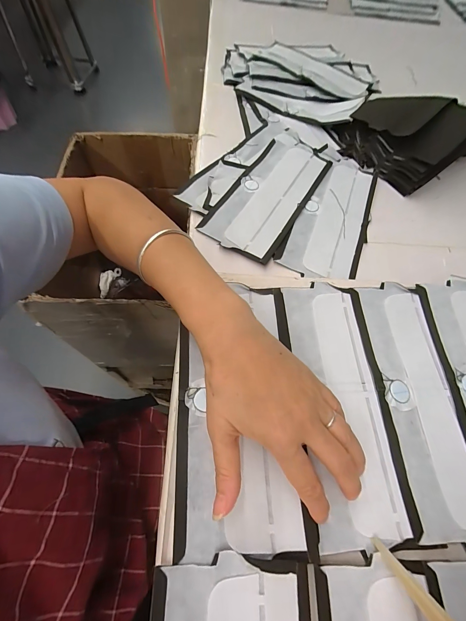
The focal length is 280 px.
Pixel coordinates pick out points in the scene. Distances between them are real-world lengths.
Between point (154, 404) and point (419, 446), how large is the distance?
1.162 feet

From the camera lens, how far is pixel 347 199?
0.42 m

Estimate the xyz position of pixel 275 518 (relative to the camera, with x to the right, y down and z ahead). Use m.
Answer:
(0.034, 0.167, 0.223)

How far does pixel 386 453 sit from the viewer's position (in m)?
0.25

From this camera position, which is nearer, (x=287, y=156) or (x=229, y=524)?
(x=229, y=524)

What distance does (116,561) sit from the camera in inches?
12.88

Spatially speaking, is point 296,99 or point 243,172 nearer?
point 243,172

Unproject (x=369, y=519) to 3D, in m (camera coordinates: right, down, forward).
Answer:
(0.110, 0.170, 0.226)

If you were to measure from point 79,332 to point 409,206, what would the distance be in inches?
22.14

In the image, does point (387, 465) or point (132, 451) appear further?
point (132, 451)

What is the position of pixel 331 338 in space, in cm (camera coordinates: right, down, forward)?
(10.4, 3.0, 29.5)

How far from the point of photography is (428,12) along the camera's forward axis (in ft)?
2.40

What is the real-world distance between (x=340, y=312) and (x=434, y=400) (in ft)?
0.40

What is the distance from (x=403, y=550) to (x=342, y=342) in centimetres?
17.3

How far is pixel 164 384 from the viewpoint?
79.3 centimetres

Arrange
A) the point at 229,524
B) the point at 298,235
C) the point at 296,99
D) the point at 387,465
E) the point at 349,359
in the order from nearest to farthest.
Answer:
the point at 229,524, the point at 387,465, the point at 349,359, the point at 298,235, the point at 296,99

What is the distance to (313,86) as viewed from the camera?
0.54m

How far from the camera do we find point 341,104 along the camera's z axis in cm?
50.4

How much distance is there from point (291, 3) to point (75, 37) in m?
1.51

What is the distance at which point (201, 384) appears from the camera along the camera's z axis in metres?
0.26

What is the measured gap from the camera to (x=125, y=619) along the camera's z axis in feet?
1.00

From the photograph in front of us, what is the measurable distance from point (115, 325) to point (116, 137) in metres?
0.36

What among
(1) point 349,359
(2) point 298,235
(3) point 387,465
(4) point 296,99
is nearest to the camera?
(3) point 387,465
